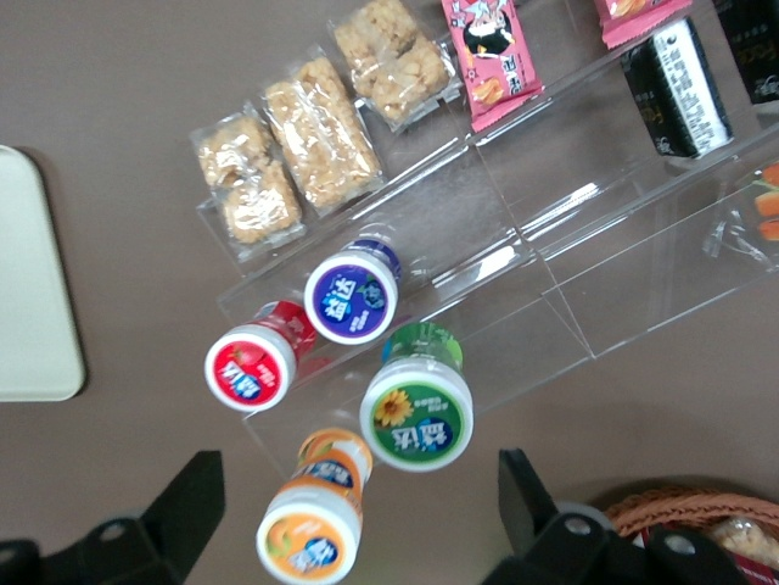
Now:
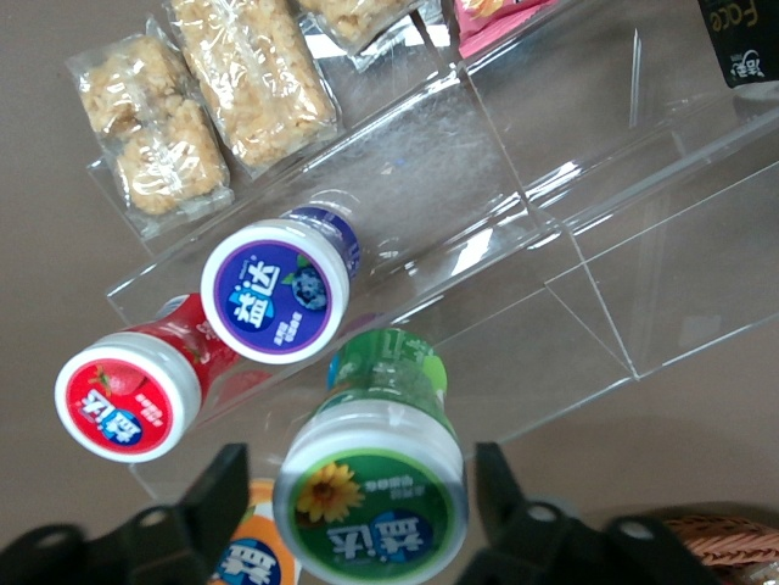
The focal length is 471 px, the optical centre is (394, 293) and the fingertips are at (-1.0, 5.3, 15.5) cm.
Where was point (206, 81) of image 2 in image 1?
[288, 146]
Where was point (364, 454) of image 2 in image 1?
[413, 384]
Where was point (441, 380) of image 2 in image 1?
[458, 355]
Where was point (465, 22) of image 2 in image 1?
[475, 108]
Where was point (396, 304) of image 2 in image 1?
[425, 307]
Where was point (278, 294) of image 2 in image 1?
[354, 298]
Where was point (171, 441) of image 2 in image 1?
[279, 396]
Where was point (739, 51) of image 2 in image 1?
[658, 136]
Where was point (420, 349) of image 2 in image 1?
[444, 335]
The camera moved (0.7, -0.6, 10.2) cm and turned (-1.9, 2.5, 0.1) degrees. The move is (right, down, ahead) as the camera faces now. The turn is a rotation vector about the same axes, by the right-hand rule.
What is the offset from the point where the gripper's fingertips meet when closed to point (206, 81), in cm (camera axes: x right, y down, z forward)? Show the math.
Match in image 1: (288, 146)
Lens distortion: small
With the camera's turn undone = (288, 146) rotated by (1.9, -2.5, -0.1) degrees = (265, 127)
Disparity in x = 265 - 206 = 59 px
Pixels from centre = 265 - 394 = -129 px
Depth = (focal length * move right - pixels from centre * move ahead) / disparity = (471 * 0.7 - (-129) * 10.2) / 59 = (329.7 - (-1315.8)) / 59 = 1645.5 / 59 = 27.9 cm
Right of the camera: about -11.3 cm
Down from the camera: about -12.8 cm
From the fingertips = (right, down, depth) - fingertips = (-11.3, -12.8, 27.9) - (-1.0, 5.3, 15.5) = (-10.3, -18.1, 12.4) cm
Between the fingers? no
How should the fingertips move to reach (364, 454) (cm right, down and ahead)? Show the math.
Match in image 1: (413, 384)
Lens distortion: small
With the camera's turn undone = (413, 384) rotated by (1.9, -2.5, -0.1) degrees = (393, 368)
Disparity in y = 368 - 454 = -86 px
Pixels from centre = 368 - 293 = 75 px
Depth = (focal length * move down - pixels from centre * move ahead) / disparity = (471 * (-0.6) - 75 * 10.2) / (-86) = (-282.6 - 765) / (-86) = -1047.6 / (-86) = 12.2 cm
Right of the camera = (x - centre x) * depth / focal length = (364 - 394) * 12.2 / 471 = -0.8 cm
Down from the camera = (y - centre y) * depth / focal length = (454 - 293) * 12.2 / 471 = 4.2 cm
From the fingertips = (right, down, depth) - fingertips = (-0.8, 4.2, 12.2) - (-1.0, 5.3, 15.5) = (0.2, -1.1, -3.3) cm
Between the fingers? maybe
